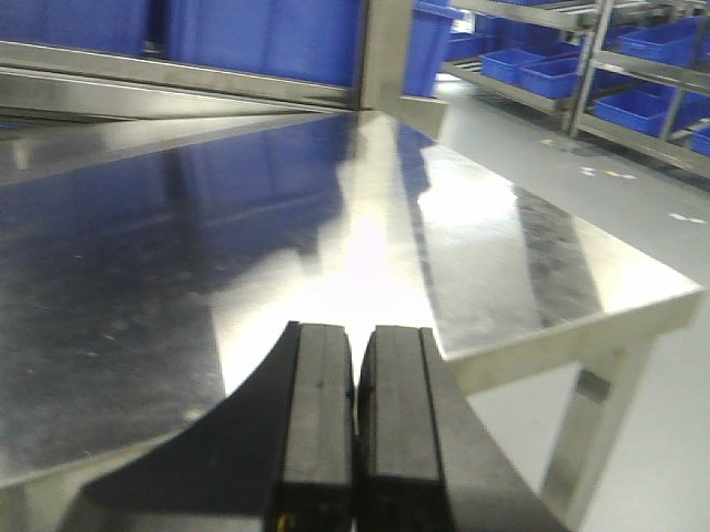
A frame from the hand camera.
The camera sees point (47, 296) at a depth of 31.5 cm.
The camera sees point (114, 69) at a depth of 68.1 cm.
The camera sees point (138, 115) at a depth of 68.6 cm.
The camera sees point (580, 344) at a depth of 39.2 cm.
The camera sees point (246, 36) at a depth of 76.4 cm.
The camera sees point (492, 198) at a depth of 53.4 cm.
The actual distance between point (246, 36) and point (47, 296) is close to 55.0 cm.
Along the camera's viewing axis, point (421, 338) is 10.6 cm out.
